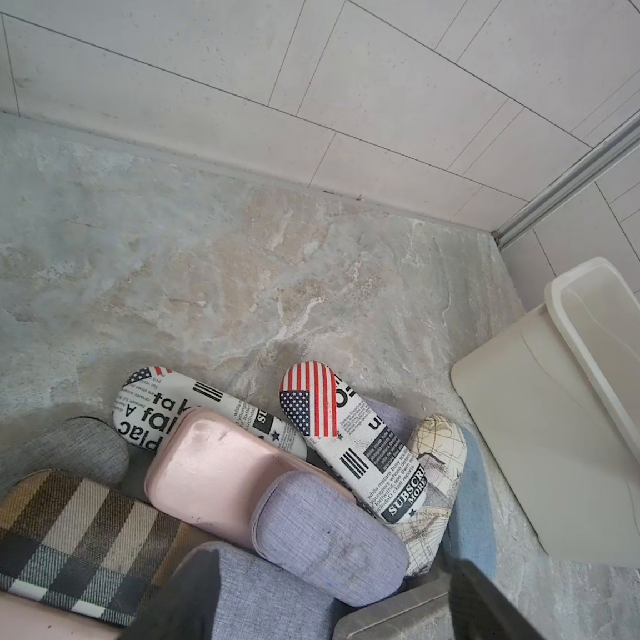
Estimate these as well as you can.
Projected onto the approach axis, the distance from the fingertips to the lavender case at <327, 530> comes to 4.7 in.
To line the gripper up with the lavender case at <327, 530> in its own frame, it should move 0.3 in to the left and 5.5 in down.
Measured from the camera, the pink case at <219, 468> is 10.5 in away.
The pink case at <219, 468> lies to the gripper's left.
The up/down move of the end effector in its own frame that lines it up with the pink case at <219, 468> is 4.0 in down.
